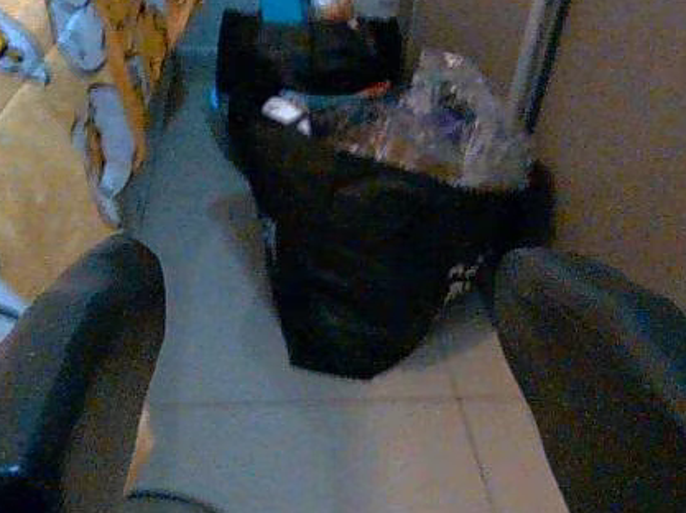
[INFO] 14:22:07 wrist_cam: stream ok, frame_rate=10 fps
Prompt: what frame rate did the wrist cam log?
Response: 10 fps

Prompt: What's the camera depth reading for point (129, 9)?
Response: Roughly 89.5 cm.

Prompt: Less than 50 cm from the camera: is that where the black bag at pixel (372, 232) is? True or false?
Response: false

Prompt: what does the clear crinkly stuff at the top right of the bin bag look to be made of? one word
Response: Plastic

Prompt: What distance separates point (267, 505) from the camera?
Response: Estimated at 81.6 cm.

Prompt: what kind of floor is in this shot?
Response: It's a pale tiled floor with visible joint lines.

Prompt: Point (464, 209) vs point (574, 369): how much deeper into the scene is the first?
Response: Point (464, 209) is 78.2 cm farther back.

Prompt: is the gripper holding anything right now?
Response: No, the jaws are open with nothing held between them.

